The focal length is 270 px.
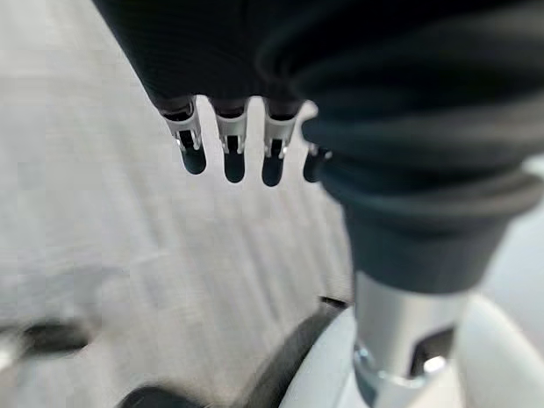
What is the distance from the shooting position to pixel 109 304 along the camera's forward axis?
536mm

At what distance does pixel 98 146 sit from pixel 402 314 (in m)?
0.679

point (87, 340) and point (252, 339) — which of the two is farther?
point (252, 339)

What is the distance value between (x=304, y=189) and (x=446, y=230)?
3.355 feet

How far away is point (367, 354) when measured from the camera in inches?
3.17

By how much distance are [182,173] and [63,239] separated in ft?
0.957

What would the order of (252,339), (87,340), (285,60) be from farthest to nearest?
(252,339)
(87,340)
(285,60)

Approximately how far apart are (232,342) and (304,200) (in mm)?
559

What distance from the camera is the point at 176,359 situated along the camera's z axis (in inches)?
23.31

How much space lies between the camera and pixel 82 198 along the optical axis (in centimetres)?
55.3

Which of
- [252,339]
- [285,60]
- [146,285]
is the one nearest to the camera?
[285,60]

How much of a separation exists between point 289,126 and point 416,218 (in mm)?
69

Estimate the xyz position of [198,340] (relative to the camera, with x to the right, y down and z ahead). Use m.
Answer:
(-0.173, 0.324, 0.634)

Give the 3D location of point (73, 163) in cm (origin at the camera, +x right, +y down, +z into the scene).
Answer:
(-39.3, -7.9, 55.8)

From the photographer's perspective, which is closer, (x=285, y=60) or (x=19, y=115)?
(x=285, y=60)

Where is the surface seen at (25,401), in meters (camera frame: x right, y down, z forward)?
(-0.395, 0.316, 0.421)

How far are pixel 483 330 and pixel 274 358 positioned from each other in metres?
0.602

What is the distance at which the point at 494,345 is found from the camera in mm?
740

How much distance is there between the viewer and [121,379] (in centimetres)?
51.6

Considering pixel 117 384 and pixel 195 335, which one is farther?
pixel 195 335

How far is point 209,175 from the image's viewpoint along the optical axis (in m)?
0.773

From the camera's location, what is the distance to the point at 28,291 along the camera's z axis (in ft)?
1.519

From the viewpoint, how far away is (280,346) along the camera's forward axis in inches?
31.38
